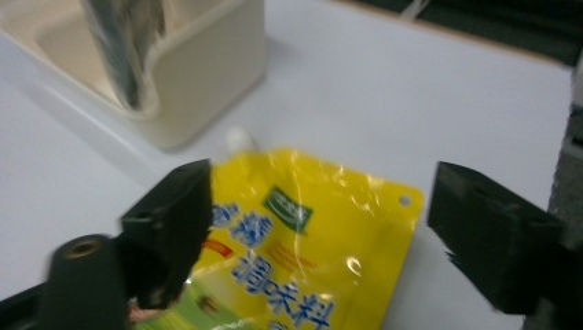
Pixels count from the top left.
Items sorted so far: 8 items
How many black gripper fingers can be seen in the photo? Two
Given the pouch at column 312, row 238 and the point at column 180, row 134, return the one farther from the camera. point at column 180, row 134
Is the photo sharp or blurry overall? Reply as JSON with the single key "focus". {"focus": "blurry"}
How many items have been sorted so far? 8 items
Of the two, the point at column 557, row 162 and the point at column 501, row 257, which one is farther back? point at column 557, row 162
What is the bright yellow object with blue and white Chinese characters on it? It is a pouch of seasoning.
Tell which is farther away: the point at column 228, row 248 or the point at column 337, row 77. point at column 337, row 77
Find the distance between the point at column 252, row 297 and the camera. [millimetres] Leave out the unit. 154
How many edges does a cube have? 12 edges
